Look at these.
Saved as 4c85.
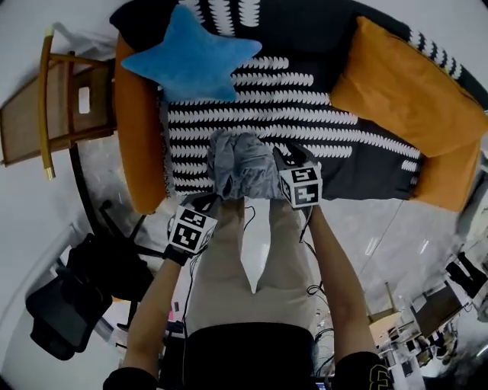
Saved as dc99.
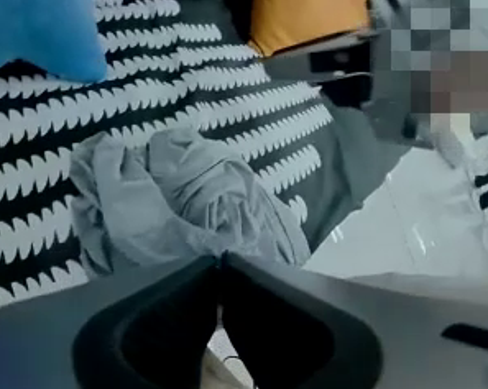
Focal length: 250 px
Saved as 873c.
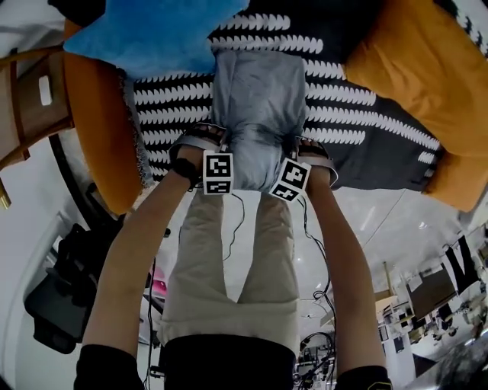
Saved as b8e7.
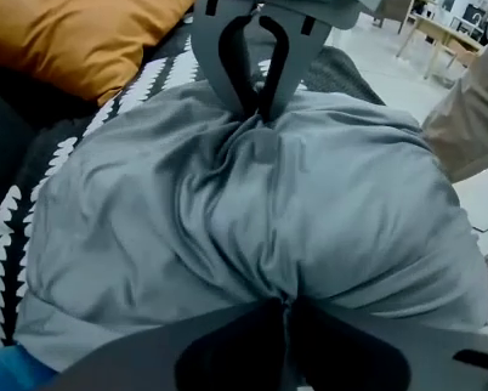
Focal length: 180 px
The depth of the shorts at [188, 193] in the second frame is 32.1 cm.
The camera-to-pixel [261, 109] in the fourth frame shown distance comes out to 16.4 cm.
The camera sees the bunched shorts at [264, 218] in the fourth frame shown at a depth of 11.3 cm.
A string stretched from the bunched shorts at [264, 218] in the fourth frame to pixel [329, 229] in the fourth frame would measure 4.2 cm.
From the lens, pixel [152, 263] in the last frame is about 10.3 cm away.
